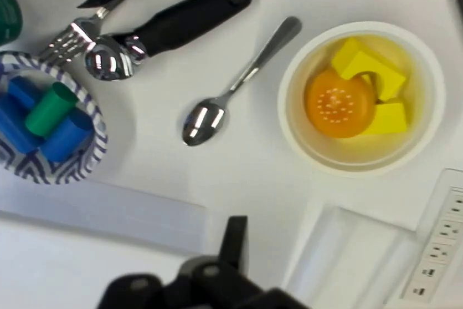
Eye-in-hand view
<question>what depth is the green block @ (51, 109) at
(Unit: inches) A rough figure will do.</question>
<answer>17 inches</answer>
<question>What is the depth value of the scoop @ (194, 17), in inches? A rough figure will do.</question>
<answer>15 inches</answer>
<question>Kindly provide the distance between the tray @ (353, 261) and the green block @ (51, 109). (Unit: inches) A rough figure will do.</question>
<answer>17 inches</answer>
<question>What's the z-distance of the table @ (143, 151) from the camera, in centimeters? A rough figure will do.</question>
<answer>49 centimeters</answer>
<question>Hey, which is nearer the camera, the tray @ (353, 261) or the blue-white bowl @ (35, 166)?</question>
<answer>the blue-white bowl</answer>
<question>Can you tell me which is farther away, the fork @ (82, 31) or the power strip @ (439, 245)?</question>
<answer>the power strip</answer>
